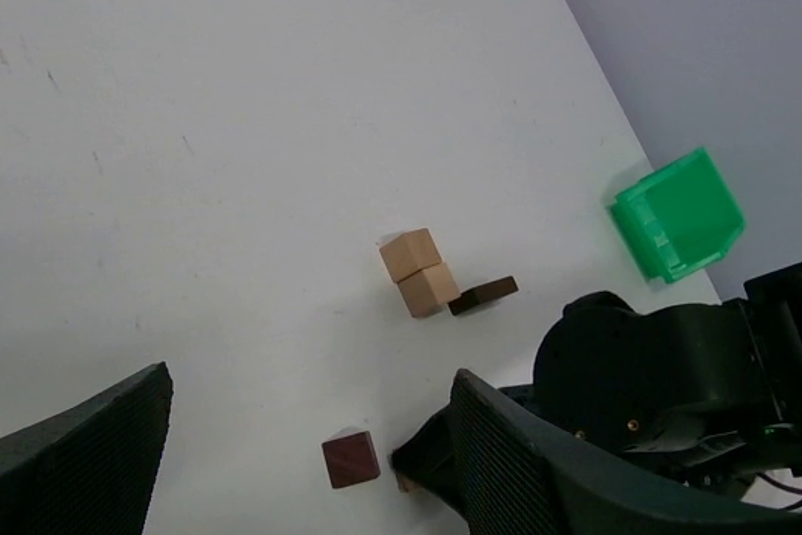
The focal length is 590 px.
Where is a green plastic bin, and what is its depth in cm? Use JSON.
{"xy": [678, 215], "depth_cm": 78.7}
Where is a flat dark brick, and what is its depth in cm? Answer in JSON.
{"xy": [484, 295], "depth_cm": 47.6}
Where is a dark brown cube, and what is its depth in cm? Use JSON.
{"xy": [351, 458], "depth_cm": 37.7}
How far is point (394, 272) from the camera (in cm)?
45.9
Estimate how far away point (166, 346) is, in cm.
33.8
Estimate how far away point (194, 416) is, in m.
0.334
